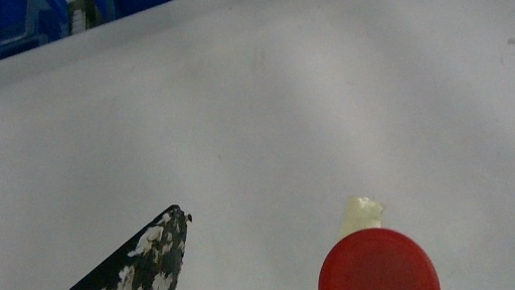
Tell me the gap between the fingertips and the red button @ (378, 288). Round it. 3 cm
